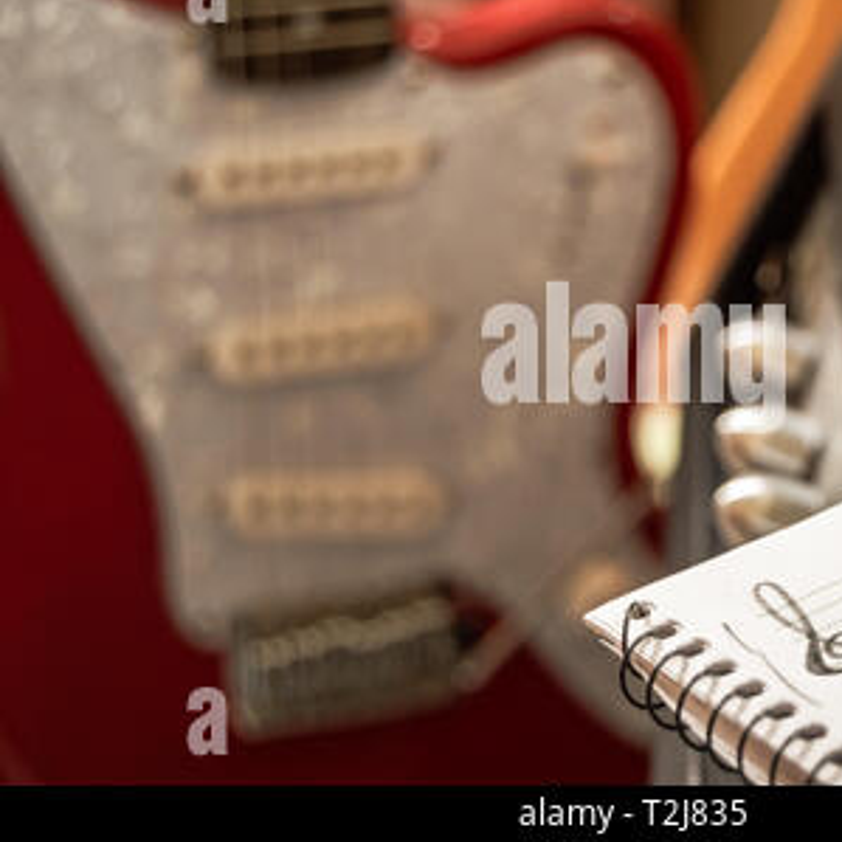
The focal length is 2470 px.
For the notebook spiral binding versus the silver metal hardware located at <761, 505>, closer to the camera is the notebook spiral binding.
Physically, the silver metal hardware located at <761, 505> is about 2.4 cm in length.
